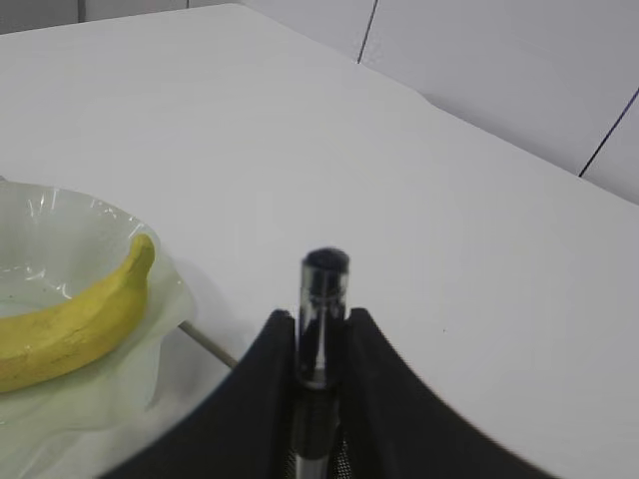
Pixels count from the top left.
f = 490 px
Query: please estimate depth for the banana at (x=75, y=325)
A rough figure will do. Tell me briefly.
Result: The banana at (x=75, y=325) has a depth from the camera of 0.29 m.
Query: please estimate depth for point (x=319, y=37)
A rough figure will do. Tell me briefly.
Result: Point (x=319, y=37) has a depth from the camera of 0.90 m.
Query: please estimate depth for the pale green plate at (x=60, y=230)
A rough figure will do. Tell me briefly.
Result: The pale green plate at (x=60, y=230) has a depth from the camera of 0.35 m.
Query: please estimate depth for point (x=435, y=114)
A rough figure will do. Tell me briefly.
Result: Point (x=435, y=114) has a depth from the camera of 0.77 m.
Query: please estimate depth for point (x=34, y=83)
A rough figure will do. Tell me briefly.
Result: Point (x=34, y=83) has a depth from the camera of 0.57 m.
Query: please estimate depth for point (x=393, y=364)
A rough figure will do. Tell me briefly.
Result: Point (x=393, y=364) has a depth from the camera of 0.09 m.
